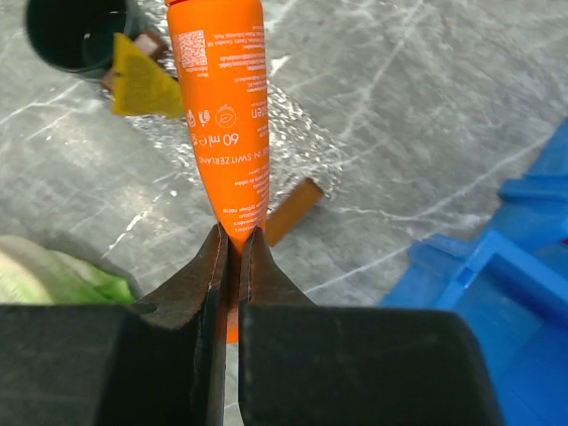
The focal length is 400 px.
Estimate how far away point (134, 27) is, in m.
0.310
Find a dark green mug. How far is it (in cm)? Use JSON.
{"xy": [80, 4], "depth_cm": 35.3}
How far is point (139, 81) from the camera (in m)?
0.247
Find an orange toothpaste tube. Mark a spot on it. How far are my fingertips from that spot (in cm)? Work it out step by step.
Where the fingertips would meet: pixel (238, 236), depth ~ 14.9 cm
Orange toothpaste tube: pixel (215, 17), depth ~ 10.9 cm
Forward = object depth - fingertip depth = 10.9 - 14.9 = -4.0 cm
Right of the fingertips ~ -0.5 cm
Down from the fingertips ~ -6.5 cm
Distance = sqrt(forward**2 + right**2 + down**2) = sqrt((-4.0)**2 + (-0.5)**2 + (-6.5)**2) = 7.6 cm
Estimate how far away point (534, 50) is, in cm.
36.2
